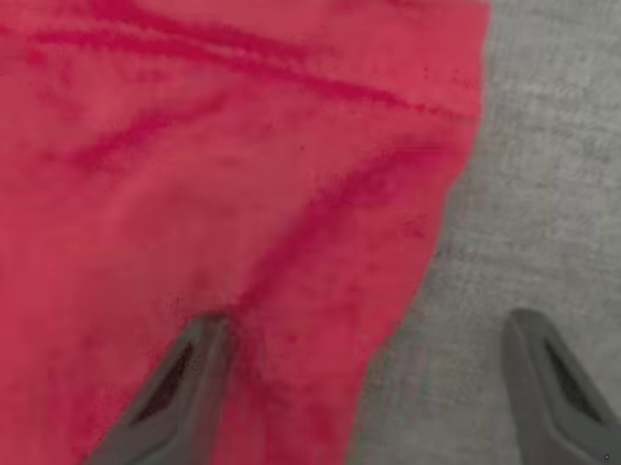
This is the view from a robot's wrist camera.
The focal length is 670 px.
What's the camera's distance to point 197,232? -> About 0.118m from the camera.
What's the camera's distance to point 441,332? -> About 0.124m from the camera.
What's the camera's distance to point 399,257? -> About 0.116m from the camera.
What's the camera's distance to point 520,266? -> About 0.125m from the camera.
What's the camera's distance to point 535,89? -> About 0.129m from the camera.
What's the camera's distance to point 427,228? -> About 0.121m from the camera.
